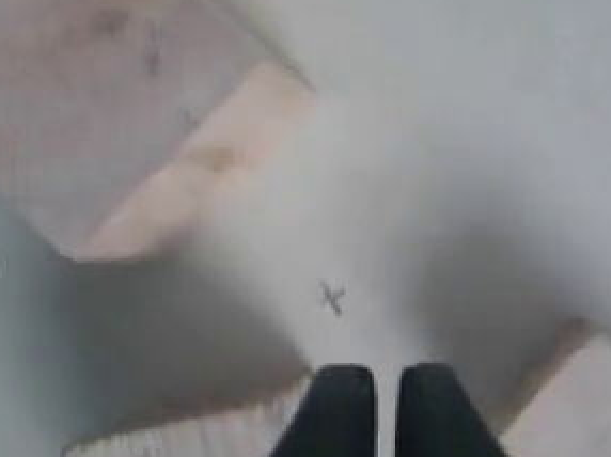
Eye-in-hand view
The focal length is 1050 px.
- camera to pixel column 152, row 52 distance pls
Answer in metres.
- 0.217 m
- Pixel column 204, row 92 is less than 0.1 m from camera, true? Return a boolean.
- false
- How far into the scene is pixel column 231, row 188, counting from the camera? Answer in metres.
- 0.281 m
- Estimate how far from the lens pixel column 601, row 197 is. Answer in metres.
- 0.263 m
- I'd like the distance from the camera to pixel column 86, row 359. Answer in metres.
- 0.291 m
- How far into the scene is pixel column 212, row 383, counting from the camera? Answer in metres.
- 0.283 m
